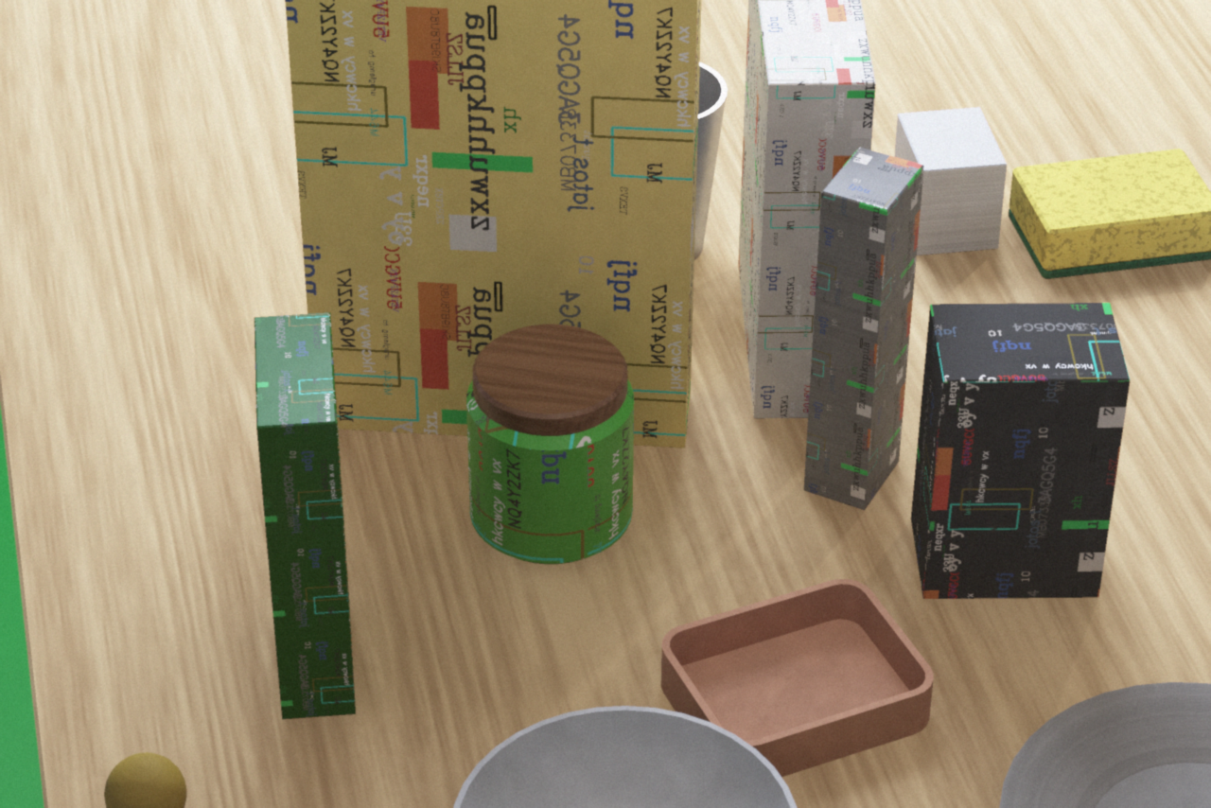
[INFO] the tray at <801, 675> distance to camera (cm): 153
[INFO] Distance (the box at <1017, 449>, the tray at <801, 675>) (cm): 16
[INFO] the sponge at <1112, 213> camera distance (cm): 180
